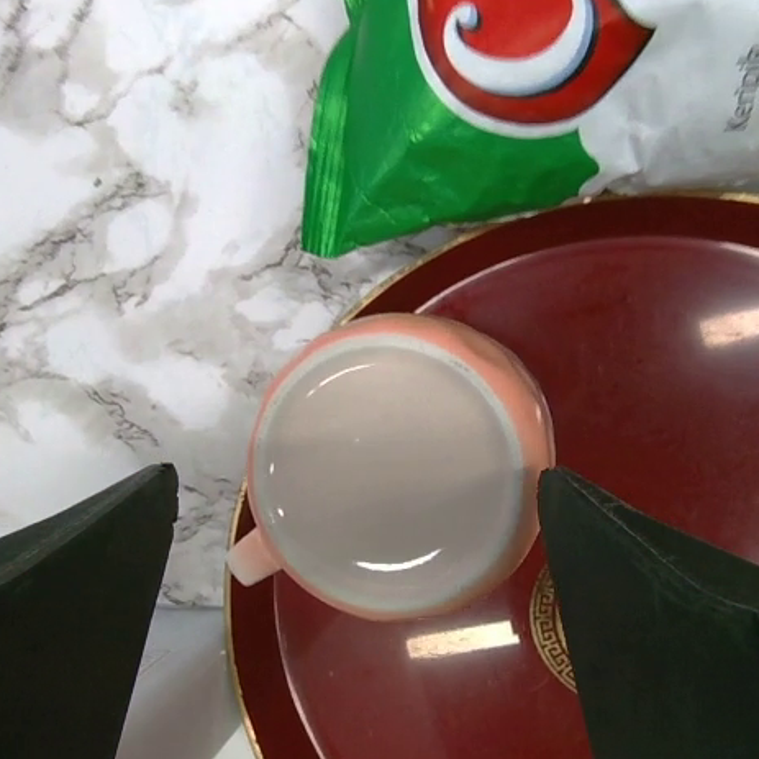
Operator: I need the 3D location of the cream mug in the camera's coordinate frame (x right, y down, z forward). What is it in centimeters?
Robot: [0.5, 1.0, 16.1]
